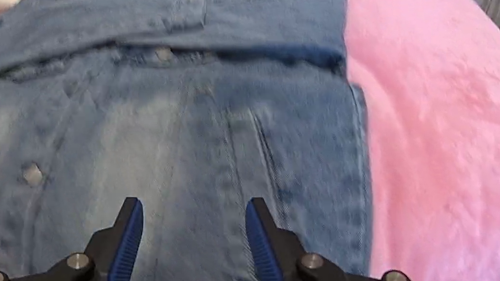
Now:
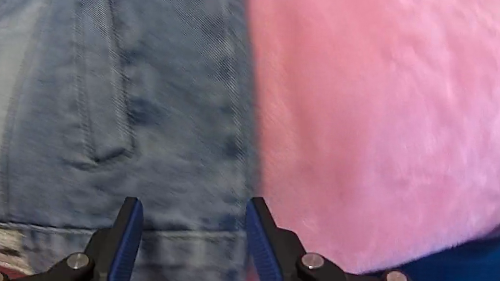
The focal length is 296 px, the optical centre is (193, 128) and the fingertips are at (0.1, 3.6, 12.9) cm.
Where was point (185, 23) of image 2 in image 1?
[329, 174]
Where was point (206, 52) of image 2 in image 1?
[345, 202]
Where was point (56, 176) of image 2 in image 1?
out of view
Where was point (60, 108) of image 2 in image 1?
[221, 230]
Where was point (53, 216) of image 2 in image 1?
out of view
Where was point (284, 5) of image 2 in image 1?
[389, 163]
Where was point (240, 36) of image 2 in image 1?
[368, 193]
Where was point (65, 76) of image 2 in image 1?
[223, 199]
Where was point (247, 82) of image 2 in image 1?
[369, 226]
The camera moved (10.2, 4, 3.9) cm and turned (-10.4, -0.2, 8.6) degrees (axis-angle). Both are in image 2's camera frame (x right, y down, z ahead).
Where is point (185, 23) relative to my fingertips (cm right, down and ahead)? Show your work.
Match in image 1: (329, 174)
Lens distortion: too large to triangulate
Depth by eye ≈ 15.4 cm
Right of the camera ≈ -0.4 cm
Down from the camera ≈ -5.7 cm
Offset = (right, down, depth) − fingertips = (-0.4, -5.7, 15.4) − (0.1, 3.6, 12.9) = (-0.5, -9.3, 2.5) cm
If I closed now, would that point be between the fingertips? no
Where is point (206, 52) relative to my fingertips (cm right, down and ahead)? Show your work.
Match in image 1: (345, 202)
Lens distortion: too large to triangulate
Depth by eye ≈ 14.6 cm
Right of the camera = (x − centre x) × depth ÷ focal length = (206 − 193) × 14.6 ÷ 296 = 0.6 cm
Down from the camera = (y − centre y) × depth ÷ focal length = (52 − 128) × 14.6 ÷ 296 = -3.7 cm
Offset = (right, down, depth) − fingertips = (0.6, -3.7, 14.6) − (0.1, 3.6, 12.9) = (0.5, -7.3, 1.7) cm
If I closed now, would that point be between the fingertips? no
